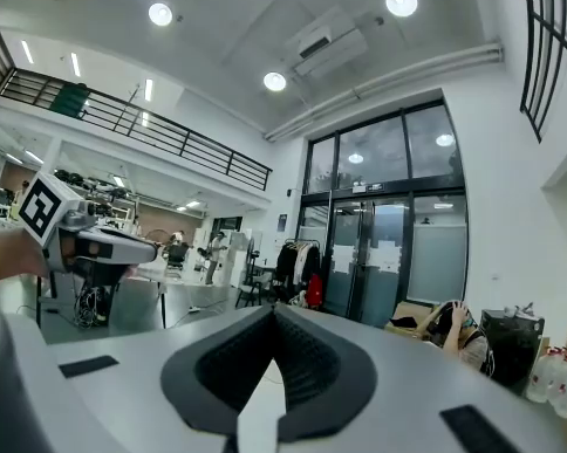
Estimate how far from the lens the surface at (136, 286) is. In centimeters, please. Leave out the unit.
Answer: 283.7
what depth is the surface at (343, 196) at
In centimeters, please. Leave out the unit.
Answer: 370.4
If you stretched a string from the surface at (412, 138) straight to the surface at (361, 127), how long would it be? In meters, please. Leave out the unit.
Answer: 1.345
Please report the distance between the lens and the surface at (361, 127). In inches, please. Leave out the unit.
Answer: 148.5
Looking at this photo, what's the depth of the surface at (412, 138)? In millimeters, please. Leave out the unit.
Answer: 2830
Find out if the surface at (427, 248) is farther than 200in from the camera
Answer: No.
